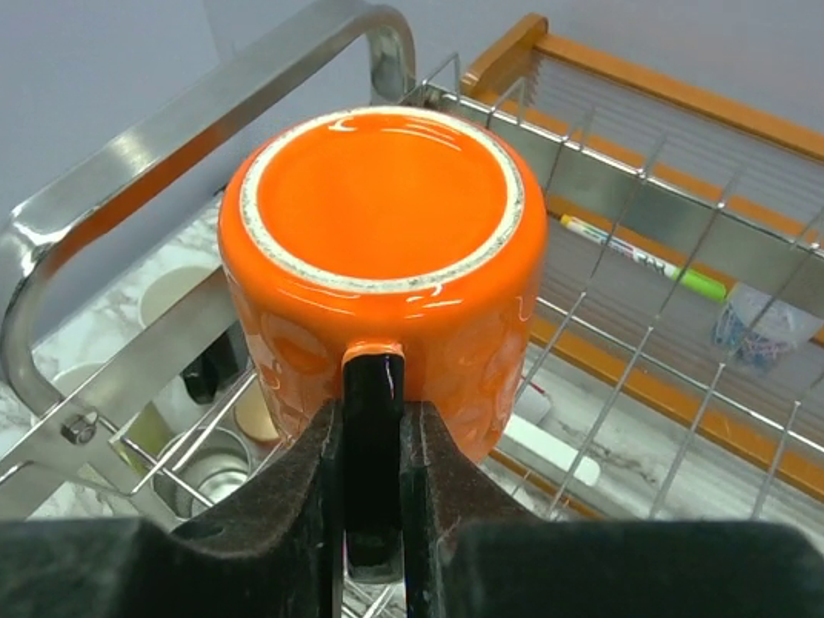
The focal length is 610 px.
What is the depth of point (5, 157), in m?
0.54
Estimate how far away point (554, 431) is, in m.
0.57
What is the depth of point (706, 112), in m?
0.39
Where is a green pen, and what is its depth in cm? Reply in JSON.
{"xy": [701, 285], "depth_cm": 46.7}
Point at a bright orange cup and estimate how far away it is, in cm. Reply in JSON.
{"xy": [383, 228], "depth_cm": 14.8}
